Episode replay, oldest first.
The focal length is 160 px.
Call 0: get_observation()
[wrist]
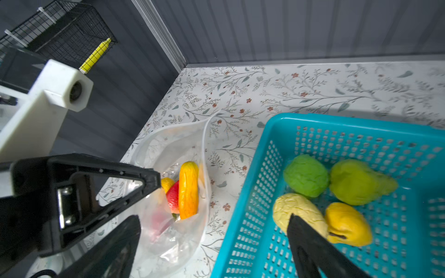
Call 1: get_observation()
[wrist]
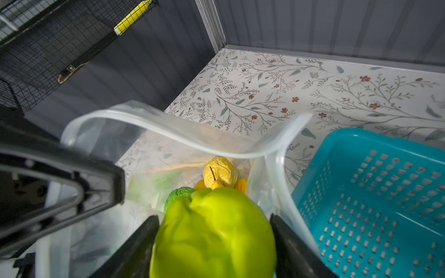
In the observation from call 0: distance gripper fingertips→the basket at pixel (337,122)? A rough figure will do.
26 cm.

